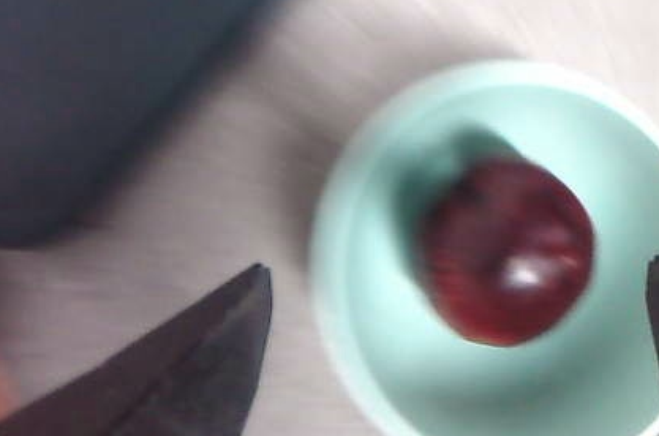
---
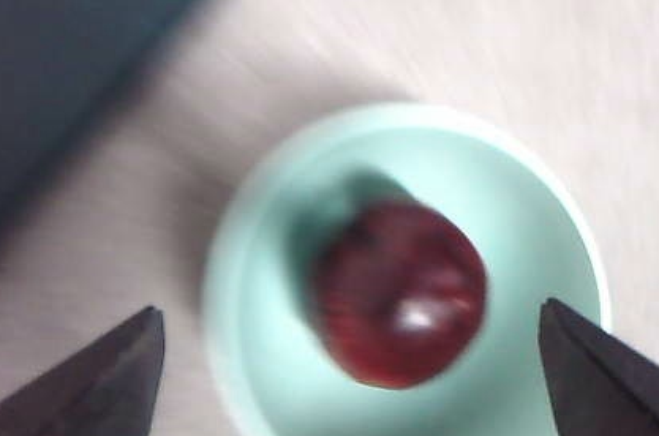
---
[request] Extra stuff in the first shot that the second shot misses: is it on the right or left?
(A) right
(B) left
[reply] (B)
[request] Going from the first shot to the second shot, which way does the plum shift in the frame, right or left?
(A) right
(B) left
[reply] (B)
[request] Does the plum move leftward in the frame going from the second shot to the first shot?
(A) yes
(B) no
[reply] (B)
